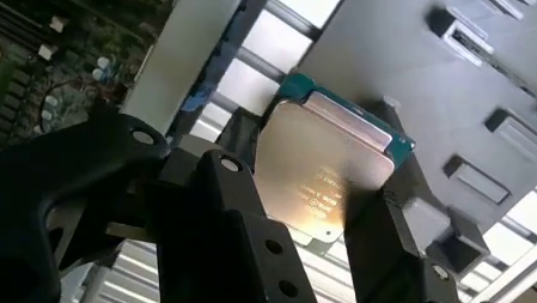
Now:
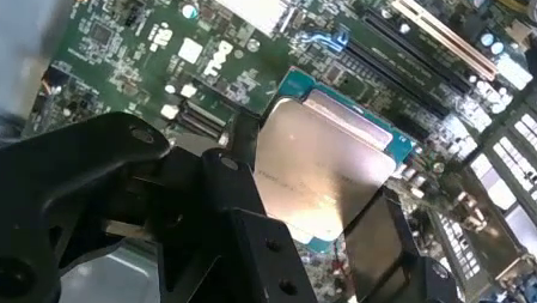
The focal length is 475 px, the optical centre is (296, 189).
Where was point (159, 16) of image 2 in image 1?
out of view
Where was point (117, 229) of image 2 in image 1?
on the gripper
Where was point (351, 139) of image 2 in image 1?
moved
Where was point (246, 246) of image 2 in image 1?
on the gripper
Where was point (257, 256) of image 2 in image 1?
on the gripper
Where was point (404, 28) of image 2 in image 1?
out of view
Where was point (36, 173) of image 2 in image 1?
on the gripper
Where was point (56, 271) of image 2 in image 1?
on the gripper
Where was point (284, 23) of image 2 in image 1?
out of view
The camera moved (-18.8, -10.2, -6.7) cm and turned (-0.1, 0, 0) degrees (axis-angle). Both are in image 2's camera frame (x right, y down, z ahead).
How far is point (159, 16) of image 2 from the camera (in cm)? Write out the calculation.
Match in image 1: out of view, so can't triangulate
Estimated depth ≈ 30.2 cm
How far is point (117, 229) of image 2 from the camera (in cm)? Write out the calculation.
Match in image 1: it moves with the camera, so can't triangulate
Estimated depth ≈ 10.2 cm
